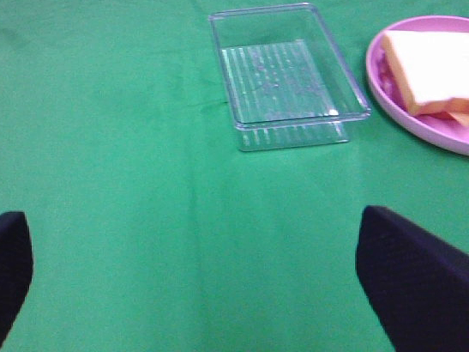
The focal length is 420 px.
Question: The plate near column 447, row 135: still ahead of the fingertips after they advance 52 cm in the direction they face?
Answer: No.

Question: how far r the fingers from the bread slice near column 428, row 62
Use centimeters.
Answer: About 44.8 cm.

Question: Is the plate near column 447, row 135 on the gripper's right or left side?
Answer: Right.

